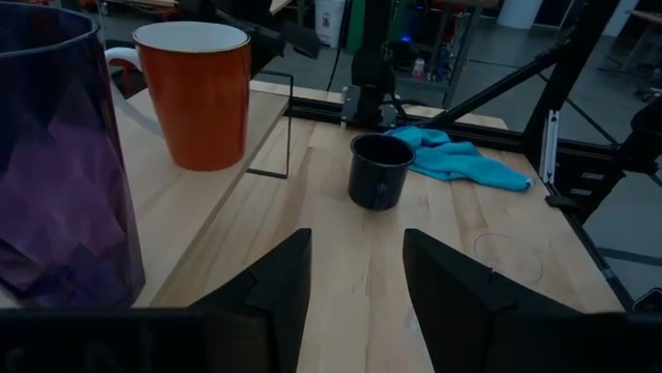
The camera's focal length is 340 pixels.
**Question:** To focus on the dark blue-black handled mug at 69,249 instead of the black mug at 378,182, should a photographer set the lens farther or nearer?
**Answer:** nearer

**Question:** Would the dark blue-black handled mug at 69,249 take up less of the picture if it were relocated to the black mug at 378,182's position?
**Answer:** yes

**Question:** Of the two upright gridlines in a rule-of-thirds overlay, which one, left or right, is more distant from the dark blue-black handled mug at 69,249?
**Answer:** right

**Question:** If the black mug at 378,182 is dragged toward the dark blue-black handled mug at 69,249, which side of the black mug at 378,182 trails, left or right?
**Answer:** right

